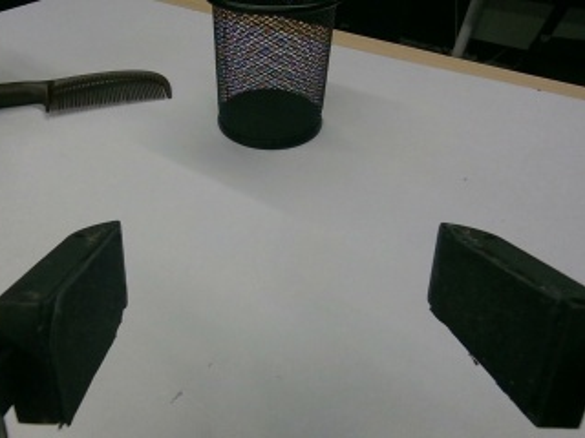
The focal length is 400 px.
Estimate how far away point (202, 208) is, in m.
0.250
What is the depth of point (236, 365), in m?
0.178
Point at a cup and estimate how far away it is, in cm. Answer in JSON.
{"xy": [271, 33], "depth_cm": 23.4}
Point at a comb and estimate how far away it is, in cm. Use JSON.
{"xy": [95, 90], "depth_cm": 34.4}
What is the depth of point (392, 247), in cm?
22.5
